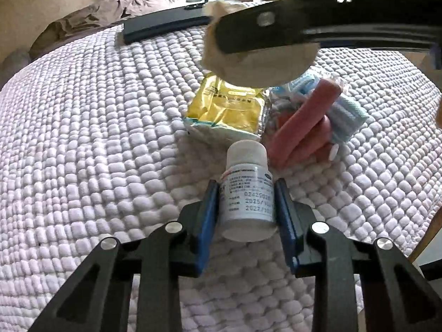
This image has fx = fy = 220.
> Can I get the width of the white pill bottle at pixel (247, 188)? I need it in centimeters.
~2.5 cm
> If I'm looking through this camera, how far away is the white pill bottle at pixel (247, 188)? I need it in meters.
~0.095 m
